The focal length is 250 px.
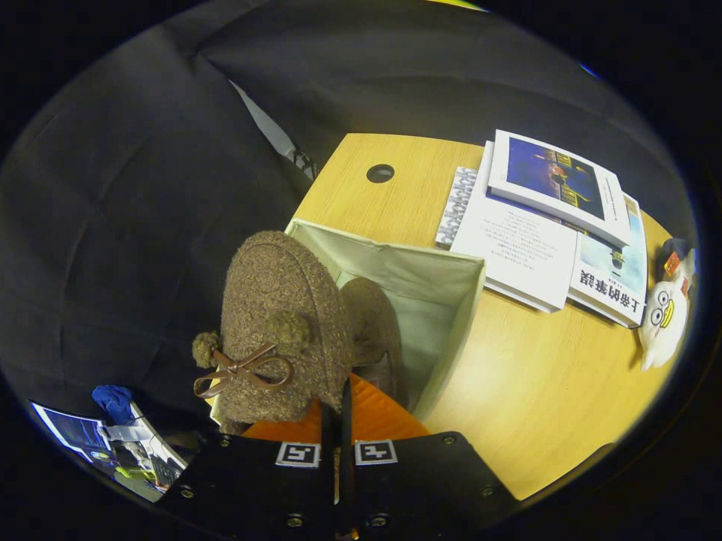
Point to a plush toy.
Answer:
(664, 315)

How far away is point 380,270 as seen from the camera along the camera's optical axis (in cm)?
28.4

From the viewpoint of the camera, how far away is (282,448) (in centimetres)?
5.6

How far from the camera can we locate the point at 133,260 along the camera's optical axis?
448 millimetres

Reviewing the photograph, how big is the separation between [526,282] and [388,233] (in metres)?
0.229

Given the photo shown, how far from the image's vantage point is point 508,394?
25.3 centimetres

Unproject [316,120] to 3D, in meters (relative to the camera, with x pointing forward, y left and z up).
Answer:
(0.568, 0.113, 0.489)

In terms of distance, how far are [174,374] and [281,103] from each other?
1089 millimetres

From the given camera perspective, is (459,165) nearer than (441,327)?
No

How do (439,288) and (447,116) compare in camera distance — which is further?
(447,116)

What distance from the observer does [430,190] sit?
0.404 meters

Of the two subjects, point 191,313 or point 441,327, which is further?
point 191,313

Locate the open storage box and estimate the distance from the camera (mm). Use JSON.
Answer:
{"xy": [442, 300], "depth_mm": 302}

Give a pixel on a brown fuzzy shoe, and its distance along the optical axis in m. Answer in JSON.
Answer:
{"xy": [280, 330], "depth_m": 0.103}

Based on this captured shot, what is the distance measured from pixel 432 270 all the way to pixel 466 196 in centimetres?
19.3

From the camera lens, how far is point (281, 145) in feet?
2.451

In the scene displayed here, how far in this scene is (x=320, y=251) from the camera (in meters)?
0.297

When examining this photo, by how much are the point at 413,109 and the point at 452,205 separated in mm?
305

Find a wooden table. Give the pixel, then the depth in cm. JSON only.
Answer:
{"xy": [525, 397], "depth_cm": 24.1}

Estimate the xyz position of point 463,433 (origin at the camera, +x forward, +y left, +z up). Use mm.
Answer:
(248, -151, -254)

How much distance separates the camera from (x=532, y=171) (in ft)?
0.842
